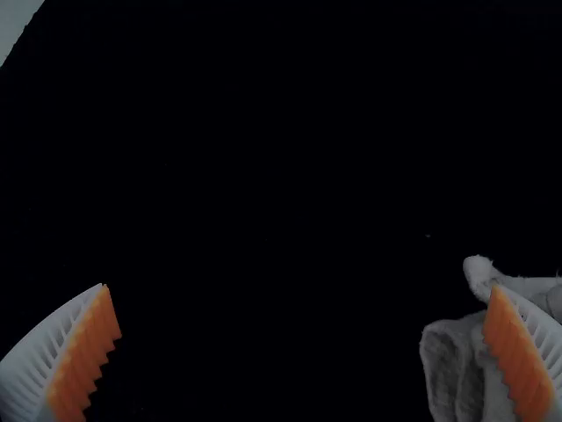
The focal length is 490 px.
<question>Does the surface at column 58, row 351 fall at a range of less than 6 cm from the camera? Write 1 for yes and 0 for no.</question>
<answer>0</answer>
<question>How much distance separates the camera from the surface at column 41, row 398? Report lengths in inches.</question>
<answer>3.1 in, roughly.</answer>
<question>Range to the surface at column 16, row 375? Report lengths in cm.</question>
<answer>8.0 cm from the camera.</answer>
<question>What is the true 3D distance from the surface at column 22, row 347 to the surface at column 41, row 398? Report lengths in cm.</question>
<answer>The distance is about 1.4 cm.</answer>
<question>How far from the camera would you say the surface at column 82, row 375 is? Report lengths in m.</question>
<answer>Looks like 0.096 m.</answer>
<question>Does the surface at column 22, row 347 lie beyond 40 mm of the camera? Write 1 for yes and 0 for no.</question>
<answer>1</answer>
